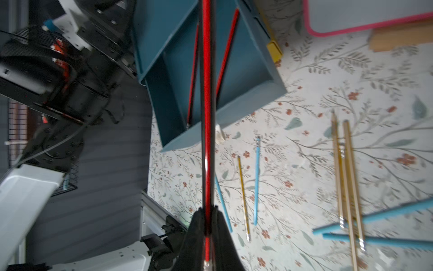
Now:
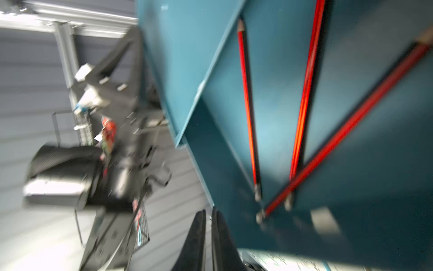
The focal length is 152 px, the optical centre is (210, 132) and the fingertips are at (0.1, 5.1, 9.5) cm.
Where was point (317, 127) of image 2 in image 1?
[227, 84]
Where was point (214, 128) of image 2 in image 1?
[167, 82]
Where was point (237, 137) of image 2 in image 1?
[181, 95]
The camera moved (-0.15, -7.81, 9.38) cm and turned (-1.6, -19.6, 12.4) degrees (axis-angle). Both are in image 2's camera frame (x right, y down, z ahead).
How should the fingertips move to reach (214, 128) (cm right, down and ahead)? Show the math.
Match in image 1: (167, 82)
Lens distortion: small, but non-square pixels can throw off triangulation
Estimated depth ~ 21.6 cm
Right of the camera = (x - centre x) * depth / focal length = (214 - 210) * 21.6 / 152 = 0.6 cm
Down from the camera = (y - centre y) * depth / focal length = (128 - 132) * 21.6 / 152 = -0.6 cm
Offset = (right, down, depth) - fingertips = (0.6, -0.6, 21.6) - (0.1, 5.1, 9.5) = (0.5, -5.7, 12.1) cm
Would the fingertips close on that exact spot? no
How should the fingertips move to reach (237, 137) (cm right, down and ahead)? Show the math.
Match in image 1: (181, 95)
Lens distortion: small, but non-square pixels can throw off triangulation
Estimated depth ~ 19.7 cm
Right of the camera = (x - centre x) * depth / focal length = (237 - 210) * 19.7 / 152 = 3.5 cm
Down from the camera = (y - centre y) * depth / focal length = (137 - 132) * 19.7 / 152 = 0.6 cm
Offset = (right, down, depth) - fingertips = (3.5, 0.6, 19.7) - (0.1, 5.1, 9.5) = (3.4, -4.5, 10.2) cm
Would the fingertips close on that exact spot? no
